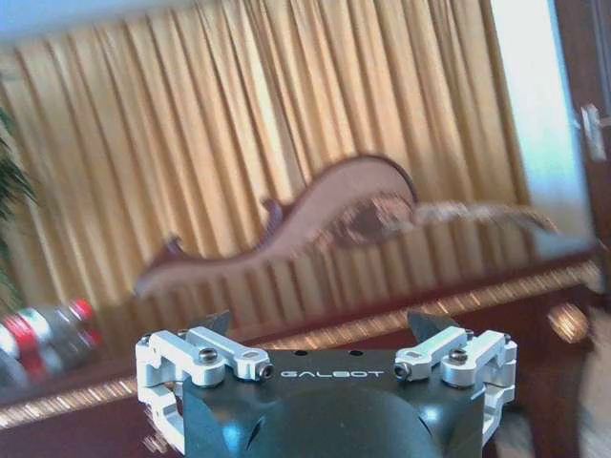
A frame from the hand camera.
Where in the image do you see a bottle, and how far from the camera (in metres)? 43,336, 0.68 m
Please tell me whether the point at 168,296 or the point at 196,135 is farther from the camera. I'd go with the point at 196,135.
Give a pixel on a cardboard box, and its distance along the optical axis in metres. There isn't a cardboard box in this view.
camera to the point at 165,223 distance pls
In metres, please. It's about 2.61 m away.
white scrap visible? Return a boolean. false
